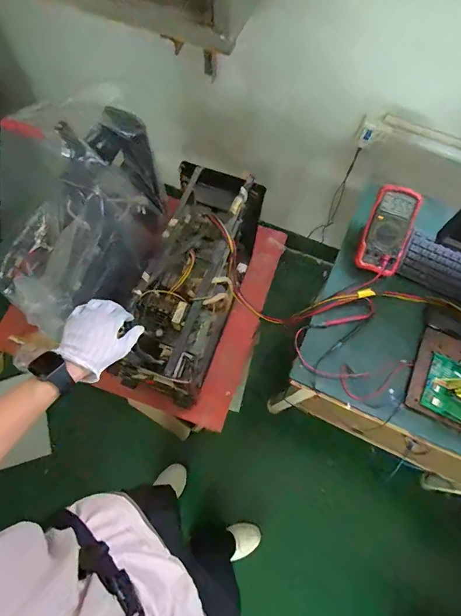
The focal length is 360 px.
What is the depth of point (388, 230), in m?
0.816
